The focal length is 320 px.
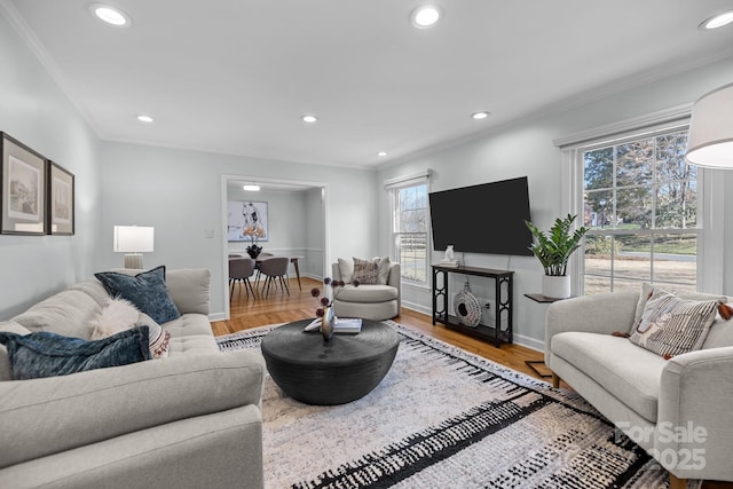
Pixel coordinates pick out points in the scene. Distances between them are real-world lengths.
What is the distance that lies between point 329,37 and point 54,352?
2013 mm

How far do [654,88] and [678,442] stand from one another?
2460mm

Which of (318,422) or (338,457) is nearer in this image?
(338,457)

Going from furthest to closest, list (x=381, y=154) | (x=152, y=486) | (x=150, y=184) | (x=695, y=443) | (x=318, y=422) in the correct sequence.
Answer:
(x=381, y=154) > (x=150, y=184) > (x=318, y=422) > (x=695, y=443) > (x=152, y=486)

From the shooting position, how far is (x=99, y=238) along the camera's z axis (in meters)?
3.67

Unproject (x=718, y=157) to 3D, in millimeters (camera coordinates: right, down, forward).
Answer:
(1655, -409, 1498)

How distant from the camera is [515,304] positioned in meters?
3.49

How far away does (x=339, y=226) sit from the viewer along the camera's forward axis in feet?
17.6

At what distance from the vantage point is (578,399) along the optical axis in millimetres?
2209

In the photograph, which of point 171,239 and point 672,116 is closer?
point 672,116

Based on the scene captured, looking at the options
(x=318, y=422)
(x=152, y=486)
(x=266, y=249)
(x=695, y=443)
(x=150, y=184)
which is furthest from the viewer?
(x=266, y=249)

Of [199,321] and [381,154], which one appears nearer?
[199,321]

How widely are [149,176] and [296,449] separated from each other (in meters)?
3.79

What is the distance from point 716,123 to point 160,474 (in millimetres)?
2278

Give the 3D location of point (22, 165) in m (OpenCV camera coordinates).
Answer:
(-1.94, -0.44, 1.79)

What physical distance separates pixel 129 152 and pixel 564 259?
4869 mm

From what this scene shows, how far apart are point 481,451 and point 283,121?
3.30m

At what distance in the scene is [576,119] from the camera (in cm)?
291

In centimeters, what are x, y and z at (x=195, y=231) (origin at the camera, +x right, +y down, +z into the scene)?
(-228, -17, 424)

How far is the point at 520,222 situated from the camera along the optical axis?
11.0 ft

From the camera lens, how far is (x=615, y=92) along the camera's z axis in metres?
2.64

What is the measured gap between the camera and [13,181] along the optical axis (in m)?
1.71

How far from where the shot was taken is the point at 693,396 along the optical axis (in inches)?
52.6
